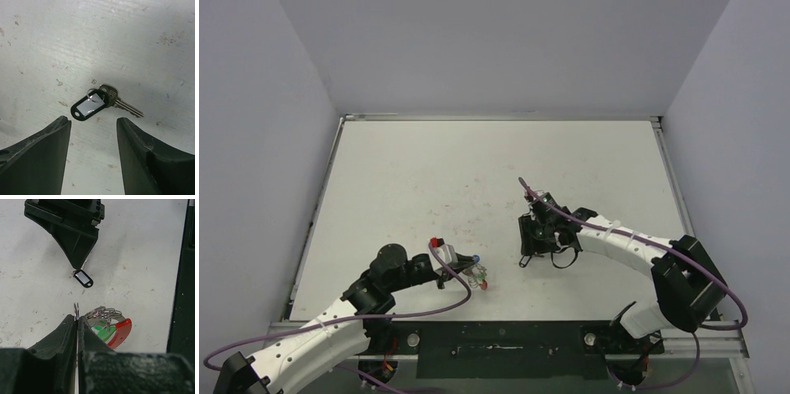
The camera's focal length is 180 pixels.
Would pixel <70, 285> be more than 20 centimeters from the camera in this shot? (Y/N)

Y

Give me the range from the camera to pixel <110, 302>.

31.6 centimeters

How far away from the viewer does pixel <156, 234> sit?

40.0 centimeters

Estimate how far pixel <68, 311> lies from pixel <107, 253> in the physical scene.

15.4 centimeters

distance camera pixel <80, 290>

33.0 centimeters

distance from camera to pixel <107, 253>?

37.6 centimeters

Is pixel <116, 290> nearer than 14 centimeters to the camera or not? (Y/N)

N

